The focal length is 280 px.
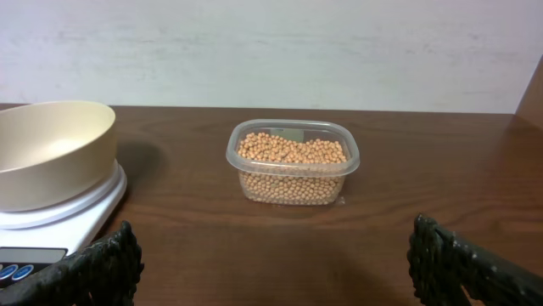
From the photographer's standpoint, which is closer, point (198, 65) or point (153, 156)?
point (153, 156)

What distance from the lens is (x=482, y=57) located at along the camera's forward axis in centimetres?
56.5

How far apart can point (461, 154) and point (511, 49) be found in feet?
0.93

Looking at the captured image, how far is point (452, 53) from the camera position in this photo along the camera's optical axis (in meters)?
0.56

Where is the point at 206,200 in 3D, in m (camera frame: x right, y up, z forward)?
(-0.081, -0.064, 0.360)

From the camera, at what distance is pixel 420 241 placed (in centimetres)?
9.1

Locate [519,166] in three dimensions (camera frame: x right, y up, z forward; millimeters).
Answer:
(403, -24, 439)

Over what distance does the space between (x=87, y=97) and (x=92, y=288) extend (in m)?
0.66

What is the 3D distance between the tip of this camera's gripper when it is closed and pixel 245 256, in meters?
0.21

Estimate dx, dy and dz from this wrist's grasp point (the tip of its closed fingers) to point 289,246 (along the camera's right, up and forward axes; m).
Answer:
(0.023, -0.069, 0.204)

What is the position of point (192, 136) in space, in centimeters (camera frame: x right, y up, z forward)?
(-14.1, 2.8, 50.8)

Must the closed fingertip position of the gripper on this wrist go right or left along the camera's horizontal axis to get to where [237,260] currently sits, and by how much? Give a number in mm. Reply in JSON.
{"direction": "left", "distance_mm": 32}

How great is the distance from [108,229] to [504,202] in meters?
0.50

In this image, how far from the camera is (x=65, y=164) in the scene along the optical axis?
259 millimetres

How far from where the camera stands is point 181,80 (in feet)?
1.92

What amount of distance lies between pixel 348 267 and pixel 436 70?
499 mm

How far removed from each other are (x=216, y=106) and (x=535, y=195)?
565 millimetres

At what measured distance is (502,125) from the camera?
0.57m

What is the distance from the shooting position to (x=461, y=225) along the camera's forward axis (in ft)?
1.08

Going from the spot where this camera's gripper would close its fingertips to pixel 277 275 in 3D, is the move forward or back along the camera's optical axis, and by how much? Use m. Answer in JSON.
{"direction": "forward", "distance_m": 0.174}

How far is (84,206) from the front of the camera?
11.84 inches

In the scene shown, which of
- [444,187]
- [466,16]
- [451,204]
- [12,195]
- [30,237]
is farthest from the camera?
[466,16]

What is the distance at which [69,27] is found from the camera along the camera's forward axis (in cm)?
53.0

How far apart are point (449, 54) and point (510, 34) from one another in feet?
0.38

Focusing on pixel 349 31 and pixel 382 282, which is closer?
pixel 382 282

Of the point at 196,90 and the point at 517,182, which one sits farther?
the point at 196,90

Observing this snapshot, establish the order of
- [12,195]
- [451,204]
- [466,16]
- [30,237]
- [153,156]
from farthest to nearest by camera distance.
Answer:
[466,16], [153,156], [451,204], [30,237], [12,195]
